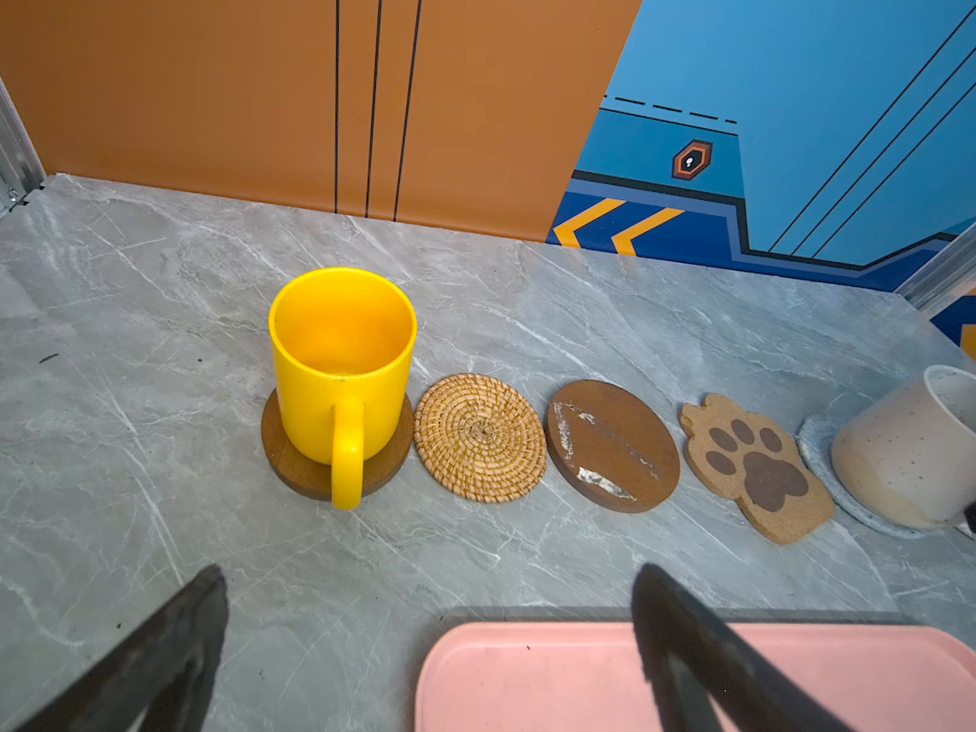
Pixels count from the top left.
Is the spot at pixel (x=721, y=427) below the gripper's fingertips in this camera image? No
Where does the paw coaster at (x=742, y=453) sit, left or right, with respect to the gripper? Right
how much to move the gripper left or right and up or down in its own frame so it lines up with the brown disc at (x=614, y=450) Right by 14.8 centimeters, down by 12.6 centimeters
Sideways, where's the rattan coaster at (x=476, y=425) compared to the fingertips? Right by 3.9 centimeters
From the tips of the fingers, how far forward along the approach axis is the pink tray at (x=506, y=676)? 7.0 centimeters
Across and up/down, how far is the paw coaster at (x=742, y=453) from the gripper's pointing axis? Right by 27.0 centimeters, down by 14.6 centimeters
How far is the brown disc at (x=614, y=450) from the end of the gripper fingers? 27.8 centimeters
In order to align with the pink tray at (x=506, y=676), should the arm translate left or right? Right
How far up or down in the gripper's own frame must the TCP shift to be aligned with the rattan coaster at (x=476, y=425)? Down by 10.9 centimeters
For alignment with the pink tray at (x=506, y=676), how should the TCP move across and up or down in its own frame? Right by 4.3 centimeters, down by 16.5 centimeters
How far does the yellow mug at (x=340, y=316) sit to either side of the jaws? Left by 5.6 centimeters
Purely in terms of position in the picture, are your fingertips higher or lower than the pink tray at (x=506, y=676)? Higher
